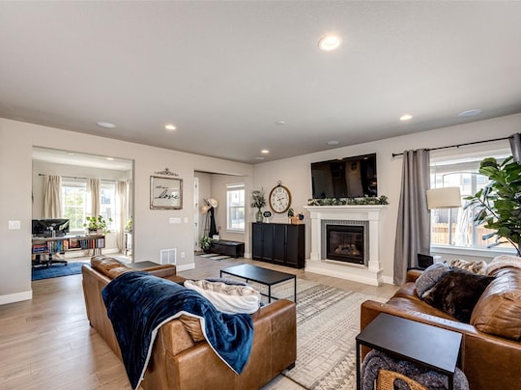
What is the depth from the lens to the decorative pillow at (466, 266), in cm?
269.1
